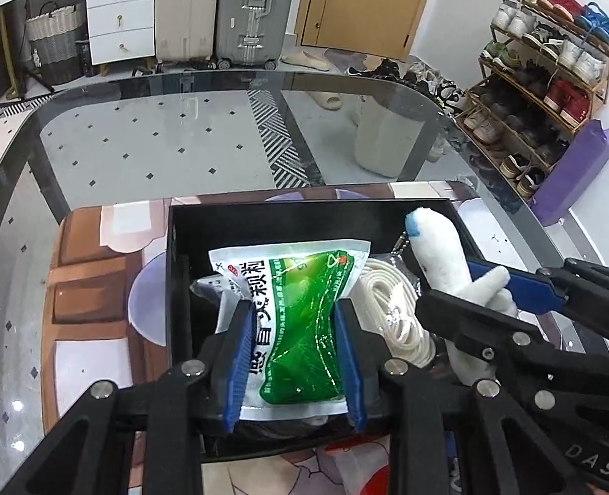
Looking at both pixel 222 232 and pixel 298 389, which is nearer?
pixel 298 389

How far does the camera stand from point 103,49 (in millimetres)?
1036

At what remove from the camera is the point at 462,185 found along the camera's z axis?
0.343 meters

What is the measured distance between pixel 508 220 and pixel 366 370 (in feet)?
1.207

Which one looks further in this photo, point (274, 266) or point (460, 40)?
point (460, 40)

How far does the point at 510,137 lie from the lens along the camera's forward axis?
129.7 centimetres

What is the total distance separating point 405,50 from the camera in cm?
196.9

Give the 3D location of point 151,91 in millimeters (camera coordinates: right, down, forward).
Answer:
(-241, -242, 399)

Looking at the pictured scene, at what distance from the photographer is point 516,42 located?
3.464 ft

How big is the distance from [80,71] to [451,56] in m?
2.316

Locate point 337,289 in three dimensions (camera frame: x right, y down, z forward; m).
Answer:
(0.014, 0.017, 0.128)

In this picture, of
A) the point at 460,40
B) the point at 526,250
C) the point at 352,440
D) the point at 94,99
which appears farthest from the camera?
the point at 460,40

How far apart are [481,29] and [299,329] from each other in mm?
2177

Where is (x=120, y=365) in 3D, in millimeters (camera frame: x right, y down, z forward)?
(-111, 74, 155)

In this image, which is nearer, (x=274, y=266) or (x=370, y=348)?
(x=370, y=348)

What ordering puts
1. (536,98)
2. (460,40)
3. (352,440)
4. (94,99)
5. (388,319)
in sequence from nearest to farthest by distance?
1. (352,440)
2. (388,319)
3. (94,99)
4. (536,98)
5. (460,40)

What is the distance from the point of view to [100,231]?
0.674ft

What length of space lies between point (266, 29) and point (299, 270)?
1.522 meters

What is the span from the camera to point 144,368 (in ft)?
0.521

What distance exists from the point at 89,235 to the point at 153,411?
19.8 centimetres

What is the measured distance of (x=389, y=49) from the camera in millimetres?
1949

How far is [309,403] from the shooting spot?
0.112m

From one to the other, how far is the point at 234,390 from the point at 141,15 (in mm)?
1594
